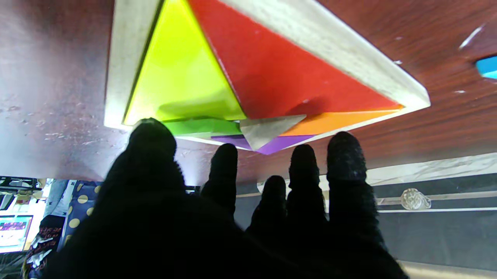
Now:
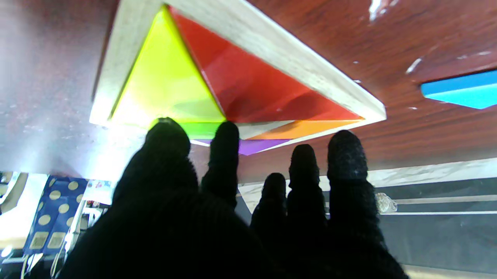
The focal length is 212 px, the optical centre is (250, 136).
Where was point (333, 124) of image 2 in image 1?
[368, 115]
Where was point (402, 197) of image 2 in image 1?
[436, 192]
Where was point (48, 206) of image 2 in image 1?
[77, 210]
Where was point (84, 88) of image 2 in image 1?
[95, 89]
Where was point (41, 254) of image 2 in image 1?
hidden
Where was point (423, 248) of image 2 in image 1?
[463, 248]
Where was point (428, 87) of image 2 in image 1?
[485, 64]
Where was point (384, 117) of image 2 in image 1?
[428, 104]
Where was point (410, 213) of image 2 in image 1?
[446, 209]
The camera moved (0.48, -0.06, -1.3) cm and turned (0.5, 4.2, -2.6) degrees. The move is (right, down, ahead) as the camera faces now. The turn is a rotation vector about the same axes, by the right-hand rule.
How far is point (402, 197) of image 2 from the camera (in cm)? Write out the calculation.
Same point in image 1: (436, 192)
Lens distortion: small
With the camera's turn undone = (436, 192) rotated by (-0.5, -4.2, 2.6) degrees = (408, 198)
Shift in x = 408 - 402 = 6 px, too small to triangulate
Depth ≈ 40.2 cm
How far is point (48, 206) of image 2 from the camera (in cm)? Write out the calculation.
Same point in image 1: (77, 210)
Lens distortion: small
With the camera's turn undone = (77, 210) rotated by (-0.5, -4.2, 2.6) degrees = (45, 208)
Shift in x = 45 - 48 = -3 px, too small to triangulate
Depth ≈ 62.6 cm
